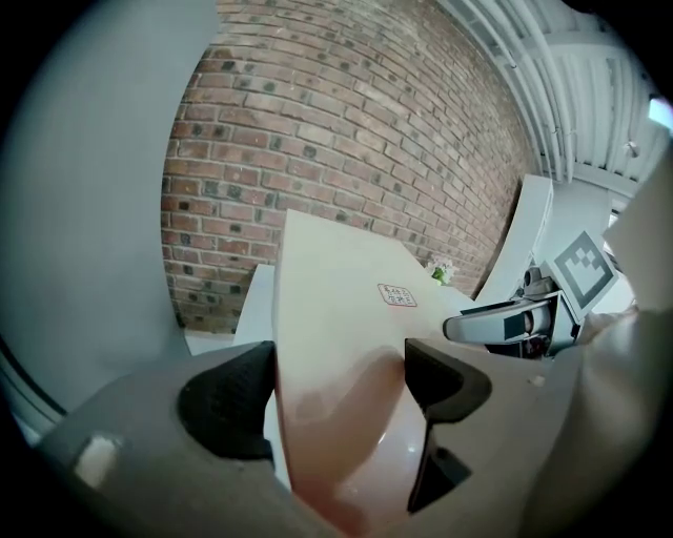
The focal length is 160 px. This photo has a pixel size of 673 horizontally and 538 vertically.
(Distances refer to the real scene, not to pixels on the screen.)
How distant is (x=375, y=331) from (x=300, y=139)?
541mm

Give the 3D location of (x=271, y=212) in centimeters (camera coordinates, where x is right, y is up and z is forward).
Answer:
(-21.4, 17.3, 47.2)

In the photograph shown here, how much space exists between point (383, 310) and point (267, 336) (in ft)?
0.85

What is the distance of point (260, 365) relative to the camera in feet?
0.23

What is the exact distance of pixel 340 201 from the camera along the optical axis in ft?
1.73

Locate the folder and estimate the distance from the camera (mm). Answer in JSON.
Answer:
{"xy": [347, 316], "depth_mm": 105}

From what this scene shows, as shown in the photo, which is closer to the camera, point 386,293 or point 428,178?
point 386,293

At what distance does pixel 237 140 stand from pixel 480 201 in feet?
4.15

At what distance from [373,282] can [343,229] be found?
0.08 metres

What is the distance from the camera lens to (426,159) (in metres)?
0.55

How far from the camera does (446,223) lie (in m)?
0.74

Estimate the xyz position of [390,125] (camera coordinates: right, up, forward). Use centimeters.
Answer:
(18.9, 51.2, 44.6)

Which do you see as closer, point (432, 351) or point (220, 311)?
point (432, 351)

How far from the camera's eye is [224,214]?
42.4cm

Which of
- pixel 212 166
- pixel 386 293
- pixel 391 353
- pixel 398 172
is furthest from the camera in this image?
pixel 398 172

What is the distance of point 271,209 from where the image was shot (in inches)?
18.44

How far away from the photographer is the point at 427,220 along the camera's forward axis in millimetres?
686

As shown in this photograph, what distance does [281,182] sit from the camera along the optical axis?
1.444 ft
